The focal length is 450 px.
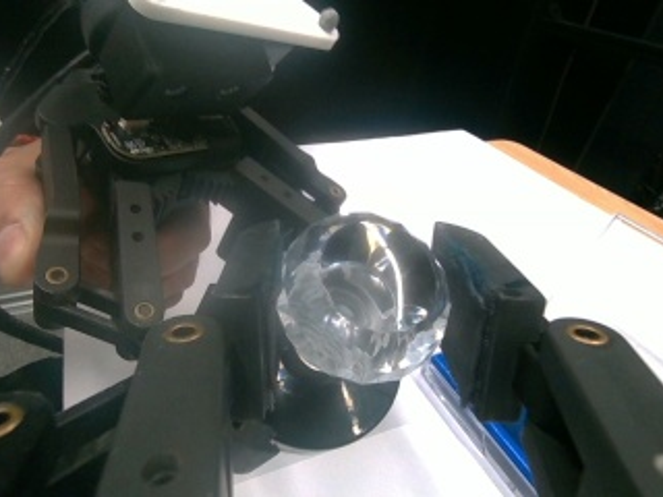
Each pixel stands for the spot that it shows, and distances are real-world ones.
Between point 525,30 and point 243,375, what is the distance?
1443 millimetres

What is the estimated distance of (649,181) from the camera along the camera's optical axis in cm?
161.8

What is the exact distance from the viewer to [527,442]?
0.242 feet

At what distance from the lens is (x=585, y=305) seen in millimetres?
338

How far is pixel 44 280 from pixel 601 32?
4.588 feet

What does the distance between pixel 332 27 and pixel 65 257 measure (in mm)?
96

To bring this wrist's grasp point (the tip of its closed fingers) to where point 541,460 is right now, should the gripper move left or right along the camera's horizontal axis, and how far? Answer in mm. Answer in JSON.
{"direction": "right", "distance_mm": 26}

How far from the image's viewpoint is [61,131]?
4.97 inches

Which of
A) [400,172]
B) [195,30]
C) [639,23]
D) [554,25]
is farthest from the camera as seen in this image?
[554,25]

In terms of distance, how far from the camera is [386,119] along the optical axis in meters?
1.173

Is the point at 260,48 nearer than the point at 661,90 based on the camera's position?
Yes

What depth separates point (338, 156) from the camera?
510mm

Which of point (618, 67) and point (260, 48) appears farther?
point (618, 67)

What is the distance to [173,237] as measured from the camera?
17.1cm

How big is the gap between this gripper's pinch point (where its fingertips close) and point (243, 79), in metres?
0.070

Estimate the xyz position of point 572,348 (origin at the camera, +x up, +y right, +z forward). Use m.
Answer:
(-0.015, 0.035, 0.067)

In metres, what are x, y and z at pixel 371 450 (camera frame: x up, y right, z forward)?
(-0.100, 0.020, 0.222)

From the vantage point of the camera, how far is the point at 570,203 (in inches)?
18.72

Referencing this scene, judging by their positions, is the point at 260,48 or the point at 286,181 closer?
the point at 260,48

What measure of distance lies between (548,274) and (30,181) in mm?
354

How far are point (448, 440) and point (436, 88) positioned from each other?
3.762ft

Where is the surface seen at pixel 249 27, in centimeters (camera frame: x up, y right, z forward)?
(5.6, -2.1, 11.3)

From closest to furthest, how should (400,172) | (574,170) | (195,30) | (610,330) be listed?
(610,330)
(195,30)
(400,172)
(574,170)

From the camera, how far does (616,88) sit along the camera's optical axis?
121.0 centimetres

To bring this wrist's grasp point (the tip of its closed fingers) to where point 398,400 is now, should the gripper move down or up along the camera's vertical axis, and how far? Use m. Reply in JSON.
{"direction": "down", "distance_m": 0.077}

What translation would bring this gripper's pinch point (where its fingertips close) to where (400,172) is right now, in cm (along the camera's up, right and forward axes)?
(8.8, 6.9, 37.7)

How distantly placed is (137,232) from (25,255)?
29 millimetres
